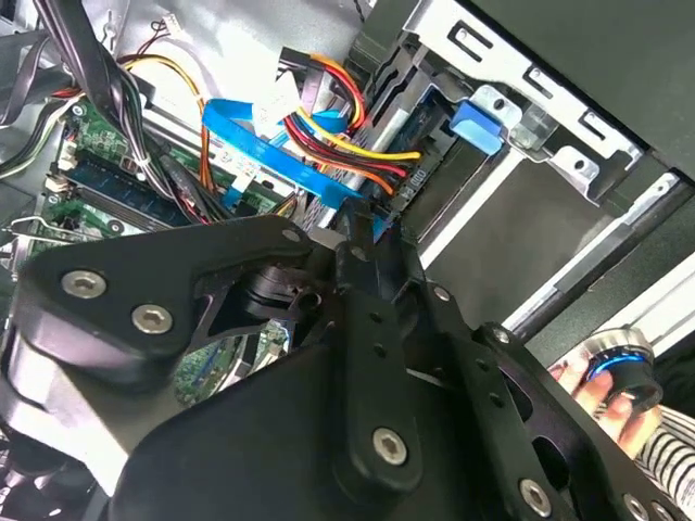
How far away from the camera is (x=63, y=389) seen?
0.211 feet

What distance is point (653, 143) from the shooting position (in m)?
0.122

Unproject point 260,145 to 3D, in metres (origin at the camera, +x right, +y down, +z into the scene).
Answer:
(-0.032, -0.042, 0.160)

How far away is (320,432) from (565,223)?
0.477 ft

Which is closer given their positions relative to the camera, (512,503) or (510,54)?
(512,503)

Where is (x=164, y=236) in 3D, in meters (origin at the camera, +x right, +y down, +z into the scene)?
(-0.036, -0.005, 0.086)

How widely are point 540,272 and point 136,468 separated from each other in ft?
0.515

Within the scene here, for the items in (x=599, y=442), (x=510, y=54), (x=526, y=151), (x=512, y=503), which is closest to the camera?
(x=512, y=503)

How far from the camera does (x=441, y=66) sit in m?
0.145

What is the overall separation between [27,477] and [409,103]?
1.166ft

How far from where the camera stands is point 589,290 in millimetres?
151

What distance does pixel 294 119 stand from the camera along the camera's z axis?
0.148 meters

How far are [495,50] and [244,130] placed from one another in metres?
0.089

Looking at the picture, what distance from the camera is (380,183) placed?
0.151 m

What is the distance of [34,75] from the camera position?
0.194 metres

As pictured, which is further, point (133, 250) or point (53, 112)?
point (53, 112)

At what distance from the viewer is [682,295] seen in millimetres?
376

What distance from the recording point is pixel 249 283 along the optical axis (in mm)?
105

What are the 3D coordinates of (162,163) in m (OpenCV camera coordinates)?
(-0.099, -0.052, 0.233)

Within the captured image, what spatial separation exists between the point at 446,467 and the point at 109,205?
28.4cm

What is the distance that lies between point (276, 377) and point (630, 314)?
1.366 feet

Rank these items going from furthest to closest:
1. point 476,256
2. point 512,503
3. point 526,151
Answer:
point 476,256 > point 526,151 > point 512,503

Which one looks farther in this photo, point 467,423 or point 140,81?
point 140,81
